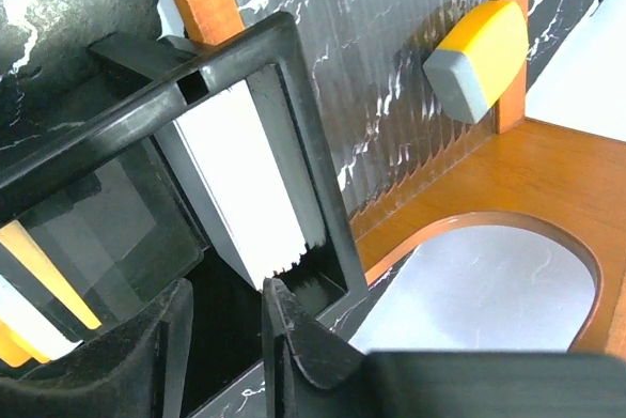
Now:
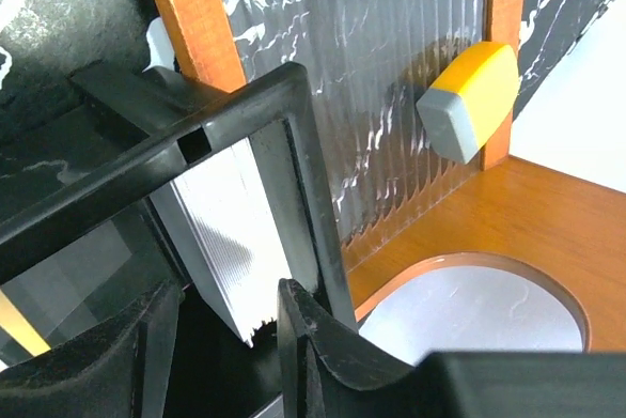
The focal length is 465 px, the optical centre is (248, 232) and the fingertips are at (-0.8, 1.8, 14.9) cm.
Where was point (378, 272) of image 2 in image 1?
[392, 234]
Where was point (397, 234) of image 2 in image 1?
[412, 198]
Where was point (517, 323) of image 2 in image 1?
[540, 286]
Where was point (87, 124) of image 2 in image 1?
[104, 89]
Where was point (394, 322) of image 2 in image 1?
[414, 292]
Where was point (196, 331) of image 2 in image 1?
[214, 287]
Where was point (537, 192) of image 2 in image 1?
[554, 152]
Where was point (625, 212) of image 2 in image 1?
out of view
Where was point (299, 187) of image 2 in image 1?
[296, 132]
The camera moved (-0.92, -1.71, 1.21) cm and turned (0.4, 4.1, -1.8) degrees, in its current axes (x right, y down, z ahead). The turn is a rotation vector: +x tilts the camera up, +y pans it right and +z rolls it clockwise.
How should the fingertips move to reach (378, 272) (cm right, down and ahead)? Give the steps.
Match in image 1: (392, 234)
Lens distortion: small
With the camera's turn undone = (392, 234) rotated by (-0.4, -4.1, 1.8) degrees = (356, 241)
Shift in y = 241 - 272 = -31 px
Pixels from centre = 241 - 232 = 9 px
Depth = (focal length * move down - pixels from centre * move ahead) / shift = (465 * (-1.71) - 9 * 1.21) / (-31) = (-795.15 - 10.89) / (-31) = -806.04 / (-31) = 26.0 cm
Right of the camera = (x - centre x) * depth / focal length = (378 - 248) * 26.0 / 465 = 7.3 cm
Down from the camera = (y - centre y) * depth / focal length = (272 - 232) * 26.0 / 465 = 2.2 cm
From the fingertips = (right, down, depth) - fingertips = (7.3, 2.2, 26.0) - (-0.8, 1.8, 14.9) = (8.1, 0.4, 11.1) cm
Is that point where the fingertips would close? no
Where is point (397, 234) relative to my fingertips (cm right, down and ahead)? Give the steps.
Match in image 1: (412, 198)
Lens distortion: small
With the camera's turn undone = (412, 198) rotated by (-0.4, -4.1, 1.8) degrees = (376, 207)
Shift in y = 207 - 234 = -27 px
Pixels from centre = 207 - 232 = -25 px
Depth = (focal length * move down - pixels from centre * move ahead) / shift = (465 * (-1.71) - (-25) * 1.21) / (-27) = (-795.15 - (-30.25)) / (-27) = -764.9 / (-27) = 28.3 cm
Right of the camera = (x - centre x) * depth / focal length = (397 - 248) * 28.3 / 465 = 9.1 cm
Down from the camera = (y - centre y) * depth / focal length = (234 - 232) * 28.3 / 465 = 0.1 cm
From the fingertips = (right, down, depth) - fingertips = (9.1, 0.1, 28.3) - (-0.8, 1.8, 14.9) = (9.9, -1.7, 13.4) cm
Is that point where the fingertips would close? no
